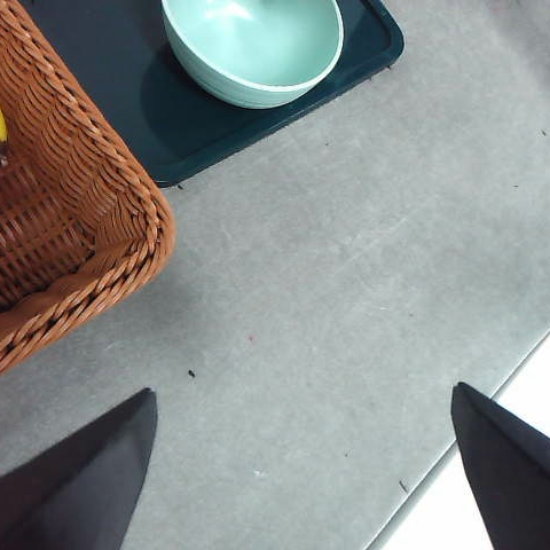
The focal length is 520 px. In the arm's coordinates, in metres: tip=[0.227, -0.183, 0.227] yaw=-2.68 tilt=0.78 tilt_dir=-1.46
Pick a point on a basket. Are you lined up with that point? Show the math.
Basket: at (59, 229)
Spot straight below the gripper: (198, 444)
Gap right in the image ≈ -0.090 m
Gap up in the image ≈ 0.116 m
Image right, in the arm's axes = (cos(yaw), sin(yaw)) = (cos(-2.68), sin(-2.68)) = (-0.895, -0.445)
Image up, in the arm's axes = (-sin(yaw), cos(yaw)) = (0.445, -0.895)
Move = gap right × image right + gap up × image up = -0.090 × (-0.895, -0.445) + 0.116 × (0.445, -0.895) = (0.132, -0.064) m
Target = tip + move = (0.227, -0.183) + (0.132, -0.064) = (0.359, -0.247) m
Distance to move = √(0.132² + (-0.064)²) = 0.147 m
Lined up (within 0.02 m)? 0.147 ≥ 0.02, so no
